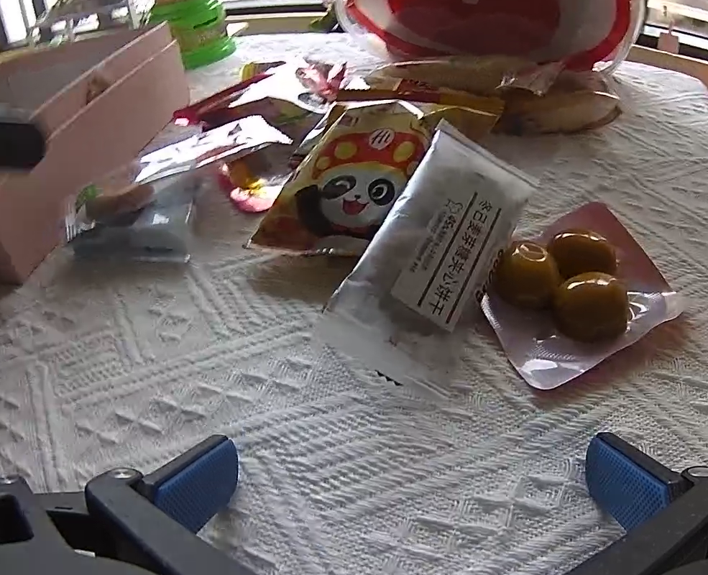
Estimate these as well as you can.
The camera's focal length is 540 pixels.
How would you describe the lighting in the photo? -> Bright light comes from the background, while the nearer part of the scene is somewhat dimmer.
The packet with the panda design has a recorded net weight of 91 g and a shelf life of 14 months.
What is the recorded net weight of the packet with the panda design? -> 91 g
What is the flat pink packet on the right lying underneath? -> The flat pink packet lies underneath three round, brownish-green items.
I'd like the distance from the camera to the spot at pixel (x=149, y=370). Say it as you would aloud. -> nineteen centimetres
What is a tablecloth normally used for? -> Covering and protecting a table
